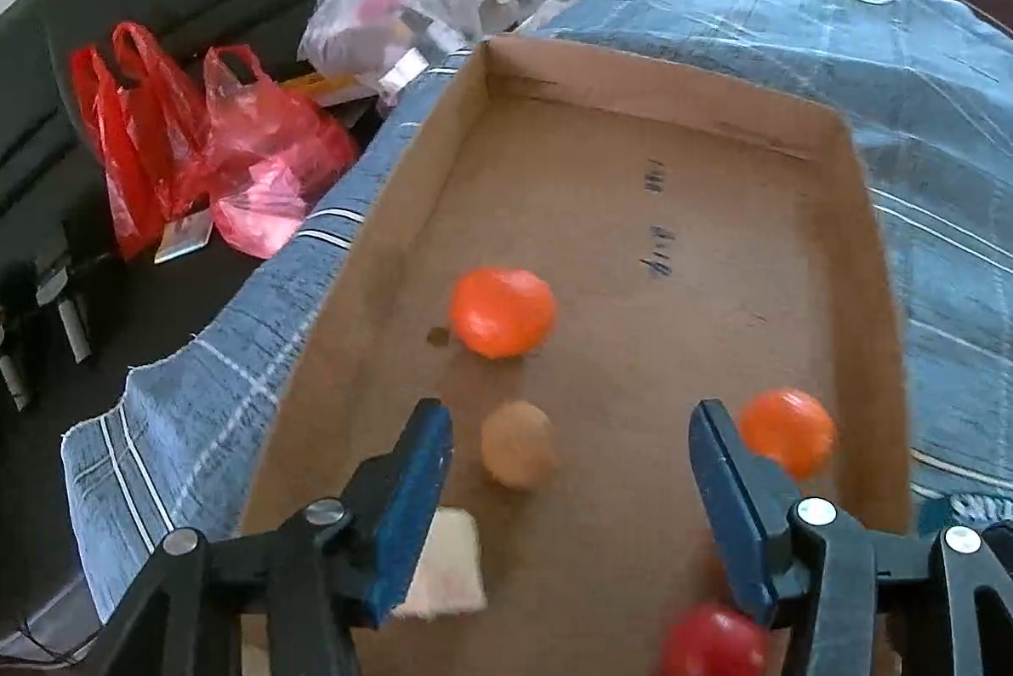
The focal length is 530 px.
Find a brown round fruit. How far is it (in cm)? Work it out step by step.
Position in the image: (518, 445)
Edges: (511, 401), (522, 492)
Span in pixels = √((522 − 511)² + (492 − 401)²) = 92 px
Physical span ≈ 2.9 cm
Distance = focal length × physical span ÷ span in pixels = 530 × 2.9 ÷ 92 = 16.7 cm
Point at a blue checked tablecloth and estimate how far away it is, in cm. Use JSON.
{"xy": [1003, 295], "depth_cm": 22.7}
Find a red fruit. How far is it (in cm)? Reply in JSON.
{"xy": [711, 650], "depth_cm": 12.0}
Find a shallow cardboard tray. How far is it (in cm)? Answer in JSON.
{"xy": [867, 226], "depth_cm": 21.3}
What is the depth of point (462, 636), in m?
0.138
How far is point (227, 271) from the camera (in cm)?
61.2
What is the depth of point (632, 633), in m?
0.142
